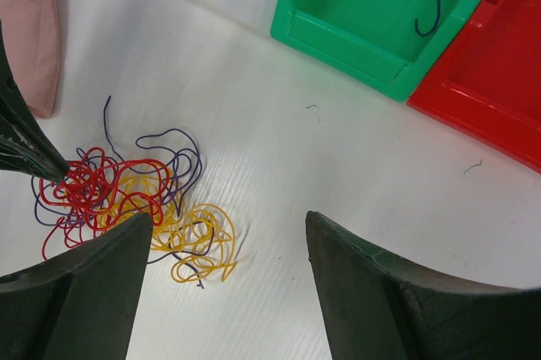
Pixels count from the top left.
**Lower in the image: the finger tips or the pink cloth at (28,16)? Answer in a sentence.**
In the image, the finger tips appear lower than the pink cloth at (28,16).

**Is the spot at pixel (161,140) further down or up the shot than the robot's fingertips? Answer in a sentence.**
In the shot, the spot at pixel (161,140) appears further up.

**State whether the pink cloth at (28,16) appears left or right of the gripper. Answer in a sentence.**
In the photo, the pink cloth is found to the left of the gripper.

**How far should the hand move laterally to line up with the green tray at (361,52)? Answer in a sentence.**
Seen from the wrist camera, the green tray is offset from the fingertips by 9.9 cm to the right.

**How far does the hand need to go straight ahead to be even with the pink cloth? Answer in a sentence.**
Depth-wise, along the approach, the pink cloth lies in front of the fingers by 27.8 cm.

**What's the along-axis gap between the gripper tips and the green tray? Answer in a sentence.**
The gripper's remaining advance to be level with the green tray is 14.4 cm.

